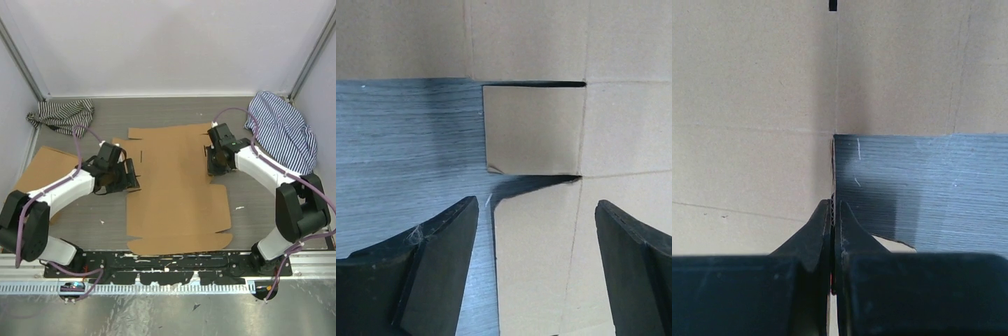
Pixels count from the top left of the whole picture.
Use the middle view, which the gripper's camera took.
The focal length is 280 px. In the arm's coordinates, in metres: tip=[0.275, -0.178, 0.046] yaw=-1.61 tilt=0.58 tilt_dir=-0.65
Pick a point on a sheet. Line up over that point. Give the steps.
Sheet: at (649, 126)
Spot straight below the gripper: (515, 174)
Error right in the picture ≈ 0.098 m
Error up in the picture ≈ 0.026 m
Picture right, in the arm's axes = (cos(yaw), sin(yaw)) = (cos(-1.61), sin(-1.61)) = (-0.039, -0.999)
Picture up, in the arm's axes = (-sin(yaw), cos(yaw)) = (0.999, -0.039)
Move = error right · picture right + error up · picture up = 0.098 · (-0.039, -0.999) + 0.026 · (0.999, -0.039) = (0.022, -0.099) m
New position = tip + move = (0.275, -0.178) + (0.022, -0.099) = (0.297, -0.277) m
Distance to move = √(0.022² + (-0.099)²) = 0.101 m
Already lined up (within 0.02 m)? 0.101 ≥ 0.02, so no
